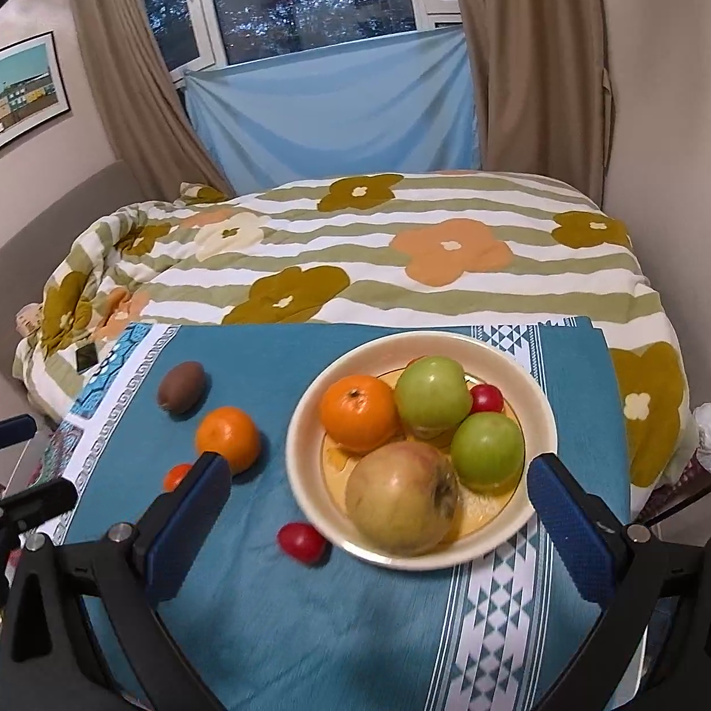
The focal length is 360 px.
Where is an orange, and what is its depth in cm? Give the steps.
Location: (357, 413)
Edges: (321, 422), (395, 407)
Apparent size = sqrt((395 - 321)**2 + (422 - 407)**2) = 76 px
Physical size ~ 5.5 cm
Depth = focal length * physical size / apparent size = 360 * 5.5 / 76 = 26.1 cm
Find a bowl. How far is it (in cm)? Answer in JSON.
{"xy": [383, 356], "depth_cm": 31.6}
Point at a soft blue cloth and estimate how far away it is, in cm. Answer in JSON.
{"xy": [383, 104], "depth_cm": 118.4}
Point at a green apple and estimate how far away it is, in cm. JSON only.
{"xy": [489, 447], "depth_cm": 21.3}
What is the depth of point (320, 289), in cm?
75.0
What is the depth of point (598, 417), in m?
0.253
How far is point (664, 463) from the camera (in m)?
0.412
